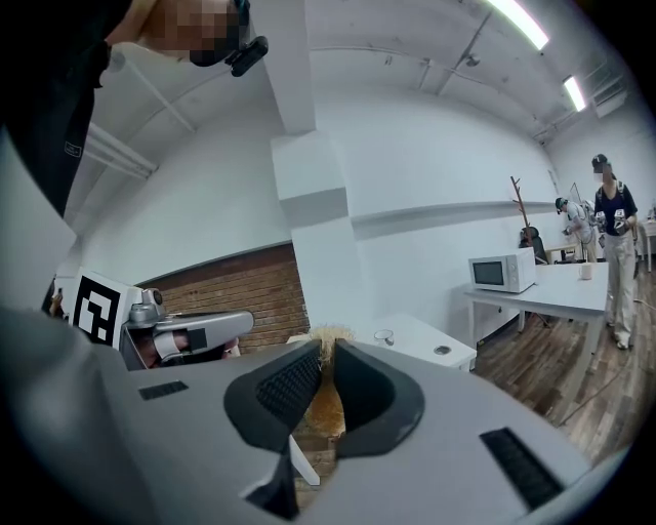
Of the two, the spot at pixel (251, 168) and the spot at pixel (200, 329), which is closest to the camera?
the spot at pixel (200, 329)
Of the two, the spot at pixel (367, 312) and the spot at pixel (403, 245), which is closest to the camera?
the spot at pixel (367, 312)
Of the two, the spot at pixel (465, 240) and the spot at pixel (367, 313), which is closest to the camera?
the spot at pixel (367, 313)
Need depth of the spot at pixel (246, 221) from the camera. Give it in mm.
1031 mm
